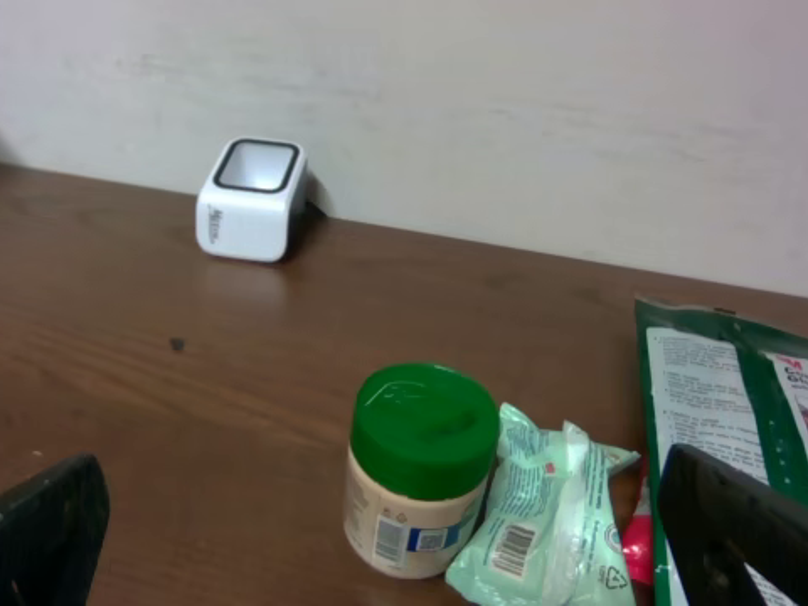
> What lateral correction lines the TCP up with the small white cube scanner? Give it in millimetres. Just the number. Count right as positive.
-117
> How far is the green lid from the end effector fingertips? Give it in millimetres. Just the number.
143
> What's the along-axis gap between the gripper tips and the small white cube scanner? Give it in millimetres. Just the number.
424
